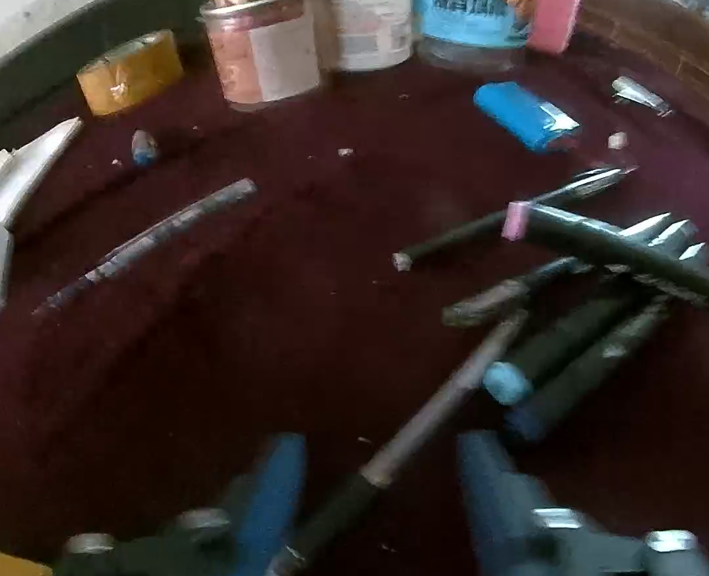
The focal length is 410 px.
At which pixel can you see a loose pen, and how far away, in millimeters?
[150, 242], 181 millimeters

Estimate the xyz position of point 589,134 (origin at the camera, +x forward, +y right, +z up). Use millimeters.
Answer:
(221, 151, 106)

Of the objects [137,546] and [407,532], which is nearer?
[137,546]

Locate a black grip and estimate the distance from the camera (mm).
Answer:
(339, 516), 100 mm

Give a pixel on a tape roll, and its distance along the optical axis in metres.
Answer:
(130, 75), 0.294 metres

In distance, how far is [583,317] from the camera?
125mm

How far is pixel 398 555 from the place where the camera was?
0.096 meters

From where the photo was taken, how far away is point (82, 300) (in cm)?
16.5

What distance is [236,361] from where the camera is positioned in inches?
5.48

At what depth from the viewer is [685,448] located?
0.102m

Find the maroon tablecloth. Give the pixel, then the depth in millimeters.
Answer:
(137, 380), 137 millimeters

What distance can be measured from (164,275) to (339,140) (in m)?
0.120

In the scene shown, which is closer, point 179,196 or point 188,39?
point 179,196

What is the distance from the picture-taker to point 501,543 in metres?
0.066

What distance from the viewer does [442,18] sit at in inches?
10.04

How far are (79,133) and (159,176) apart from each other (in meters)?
0.178

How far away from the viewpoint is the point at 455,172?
197 millimetres

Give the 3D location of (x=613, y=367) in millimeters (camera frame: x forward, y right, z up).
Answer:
(115, 87, -25)

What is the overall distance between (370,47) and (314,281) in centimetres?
21.4

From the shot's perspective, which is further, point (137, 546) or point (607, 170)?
point (607, 170)

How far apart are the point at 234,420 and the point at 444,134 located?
0.186 m
